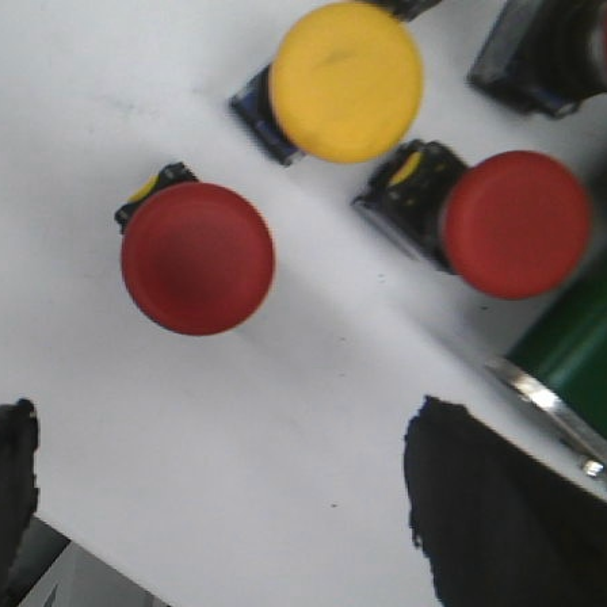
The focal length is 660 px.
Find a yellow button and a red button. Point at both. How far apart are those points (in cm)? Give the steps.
Yellow button: at (347, 75), depth ≈ 16.0 cm
Red button: at (199, 263), depth ≈ 16.3 cm
Difference in the image plane ≈ 5.7 cm
Depth difference = 16.3 - 16.0 = 0.3 cm
Straight-line distance = √(difference in the image plane² + depth difference²) = √(5.7² + 0.3²) = 5.7 cm
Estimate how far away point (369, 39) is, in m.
0.160
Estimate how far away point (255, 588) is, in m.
0.268
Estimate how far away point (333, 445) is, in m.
0.258
